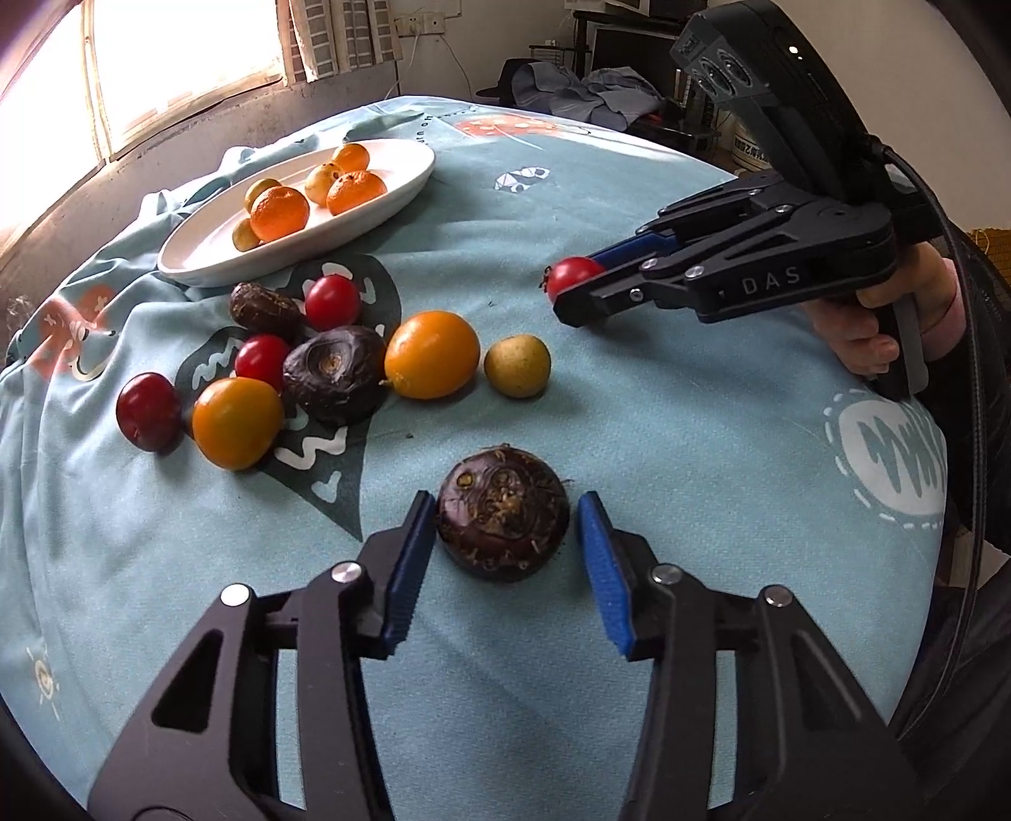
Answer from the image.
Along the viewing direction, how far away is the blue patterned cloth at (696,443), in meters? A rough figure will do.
0.14 meters.
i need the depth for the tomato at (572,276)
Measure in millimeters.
165 millimeters.
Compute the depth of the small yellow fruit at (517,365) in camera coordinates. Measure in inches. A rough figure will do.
6 inches.
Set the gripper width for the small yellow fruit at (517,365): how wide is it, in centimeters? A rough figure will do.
3 centimeters.
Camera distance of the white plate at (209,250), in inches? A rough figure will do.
10 inches.
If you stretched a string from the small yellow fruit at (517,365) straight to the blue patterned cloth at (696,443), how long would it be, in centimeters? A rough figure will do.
8 centimeters.
